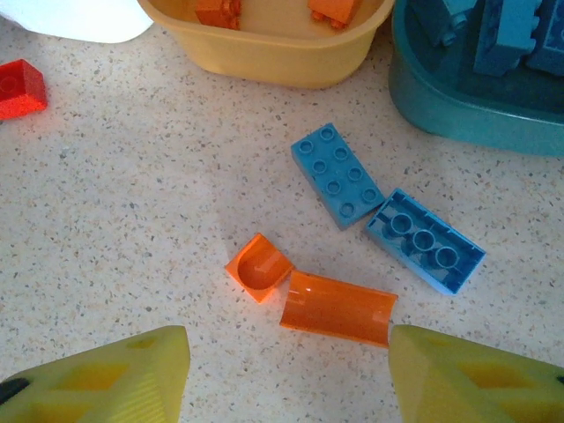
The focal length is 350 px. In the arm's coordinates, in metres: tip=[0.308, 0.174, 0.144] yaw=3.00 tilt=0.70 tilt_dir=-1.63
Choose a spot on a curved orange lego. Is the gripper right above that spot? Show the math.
Curved orange lego: pixel (323, 306)
Going straight down, the gripper lands at: (302, 321)
Gap right in the picture: about 0.012 m
Gap up in the picture: about 0.008 m
Picture right, in the arm's axes = (cos(yaw), sin(yaw)) = (cos(3.00), sin(3.00)) = (-0.990, 0.141)
Picture up, in the arm's axes = (-sin(yaw), cos(yaw)) = (-0.141, -0.990)
Move = gap right * picture right + gap up * picture up = 0.012 * (-0.990, 0.141) + 0.008 * (-0.141, -0.990) = (-0.013, -0.006) m
New position = tip + move = (0.308, 0.174) + (-0.013, -0.006) = (0.295, 0.168) m
Distance to move = sqrt((-0.013)^2 + (-0.006)^2) = 0.014 m
Lined up (within 0.02 m)? 0.014 < 0.02, so yes
